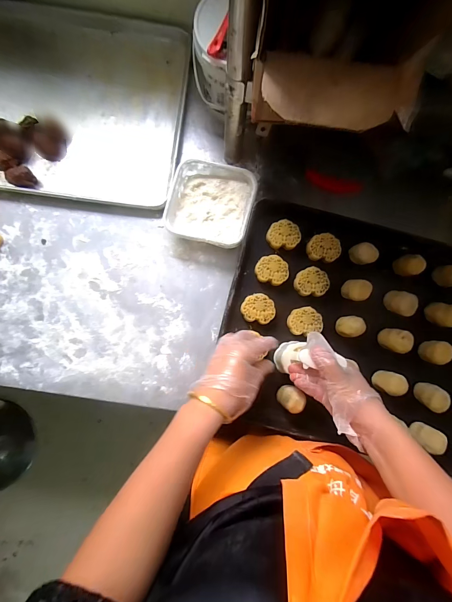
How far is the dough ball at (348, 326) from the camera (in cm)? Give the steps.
Edges: (335, 326), (366, 326)
Physical size ≈ 5.6 cm
Apparent size = 366 - 335 = 31 px
Focal length ≈ 310 px
Depth = focal length · physical size / apparent size = 310 · 5.6 / 31 = 56.0 cm
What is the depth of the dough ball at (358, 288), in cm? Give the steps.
Edges: (340, 290), (372, 290)
Physical size ≈ 5.8 cm
Apparent size = 372 - 340 = 32 px
Depth = focal length · physical size / apparent size = 310 · 5.8 / 32 = 56.2 cm
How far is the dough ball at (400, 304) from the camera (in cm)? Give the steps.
Edges: (383, 303), (418, 303)
Physical size ≈ 6.4 cm
Apparent size = 418 - 383 = 35 px
Depth = focal length · physical size / apparent size = 310 · 6.4 / 35 = 56.7 cm
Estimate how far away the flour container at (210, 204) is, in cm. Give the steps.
Edges: (168, 192), (251, 212)
Physical size ≈ 17.0 cm
Apparent size = √((251 - 168)² + (212 - 192)²) = 85 px
Depth = focal length · physical size / apparent size = 310 · 17.0 / 85 = 62.0 cm
